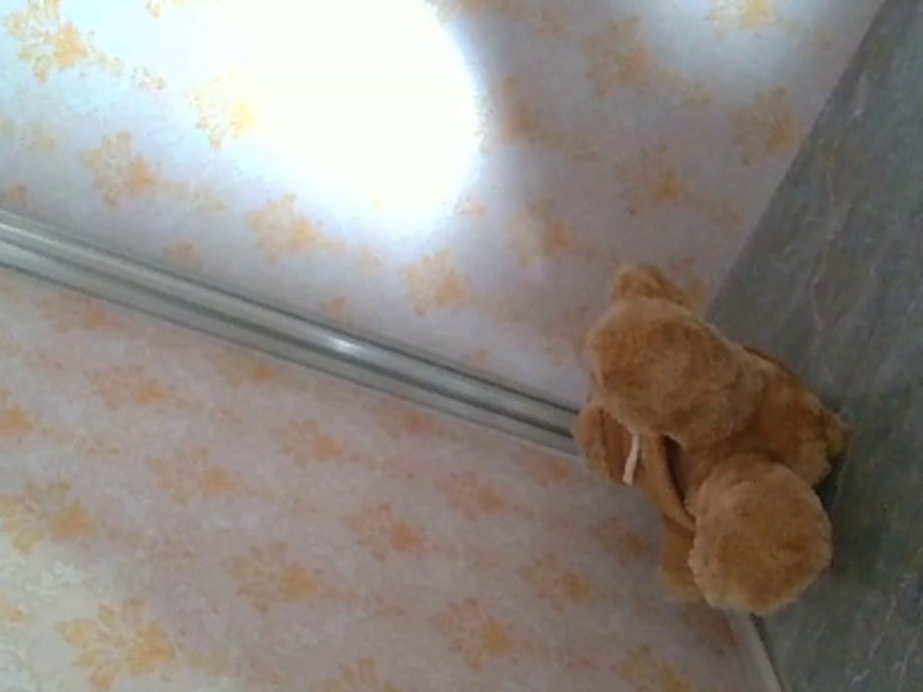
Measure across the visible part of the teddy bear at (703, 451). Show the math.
Actual span ≈ 15.6 cm
Edge pixels: (587, 335), (824, 572)
Span in the image = √((824 - 587)² + (572 - 335)²) = 335 px
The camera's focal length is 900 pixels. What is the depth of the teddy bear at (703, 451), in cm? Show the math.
Depth = focal length × actual span / span in the image = 900 × 15.6 / 335 = 41.9 cm
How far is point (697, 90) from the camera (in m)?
0.67
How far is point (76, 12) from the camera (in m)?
0.61
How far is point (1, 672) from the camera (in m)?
0.40
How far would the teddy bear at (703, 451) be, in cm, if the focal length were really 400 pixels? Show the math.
Depth = focal length × actual span / span in the image = 400 × 15.6 / 335 = 18.6 cm
